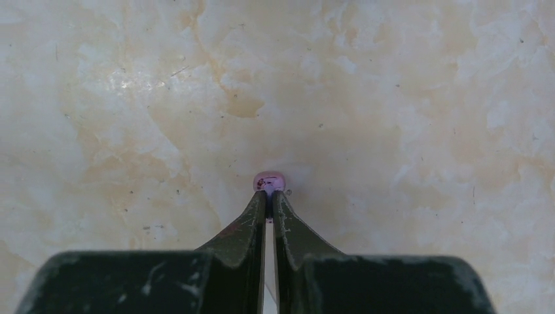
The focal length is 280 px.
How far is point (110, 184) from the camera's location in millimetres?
154

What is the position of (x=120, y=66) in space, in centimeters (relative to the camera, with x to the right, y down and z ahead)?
(-8.3, -4.9, 14.8)

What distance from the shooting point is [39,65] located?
0.467ft

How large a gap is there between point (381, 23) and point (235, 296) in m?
0.171

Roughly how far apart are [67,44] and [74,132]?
0.045 m

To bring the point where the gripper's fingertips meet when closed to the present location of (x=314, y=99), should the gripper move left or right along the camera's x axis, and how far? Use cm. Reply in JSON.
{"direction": "right", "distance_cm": 2.6}

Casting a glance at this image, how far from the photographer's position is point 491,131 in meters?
0.187

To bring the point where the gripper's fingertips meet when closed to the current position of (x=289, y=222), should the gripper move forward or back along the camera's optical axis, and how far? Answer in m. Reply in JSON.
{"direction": "back", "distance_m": 0.049}

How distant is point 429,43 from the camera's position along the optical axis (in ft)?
0.566

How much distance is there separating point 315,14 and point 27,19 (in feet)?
0.485

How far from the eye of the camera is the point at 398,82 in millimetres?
172

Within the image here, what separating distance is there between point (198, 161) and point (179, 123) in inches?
0.93

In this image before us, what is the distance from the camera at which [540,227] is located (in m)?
0.202

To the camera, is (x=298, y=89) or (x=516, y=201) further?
(x=516, y=201)

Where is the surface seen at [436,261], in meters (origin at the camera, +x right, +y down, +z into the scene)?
(0.019, 0.012, 0.033)

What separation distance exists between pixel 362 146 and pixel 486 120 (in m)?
0.089

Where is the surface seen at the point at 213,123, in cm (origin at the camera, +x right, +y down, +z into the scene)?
(-3.6, -2.0, 15.9)

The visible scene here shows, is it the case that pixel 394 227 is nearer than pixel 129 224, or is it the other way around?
pixel 129 224

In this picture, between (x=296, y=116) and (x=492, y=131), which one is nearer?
(x=296, y=116)

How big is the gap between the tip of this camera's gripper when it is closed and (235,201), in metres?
0.027

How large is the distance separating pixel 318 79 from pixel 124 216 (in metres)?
0.135

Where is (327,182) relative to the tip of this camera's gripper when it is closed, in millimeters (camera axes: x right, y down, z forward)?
(34, -6, 24)

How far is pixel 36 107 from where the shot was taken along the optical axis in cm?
14.4

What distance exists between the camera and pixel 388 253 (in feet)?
0.609

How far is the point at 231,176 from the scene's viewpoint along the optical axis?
16.4 centimetres
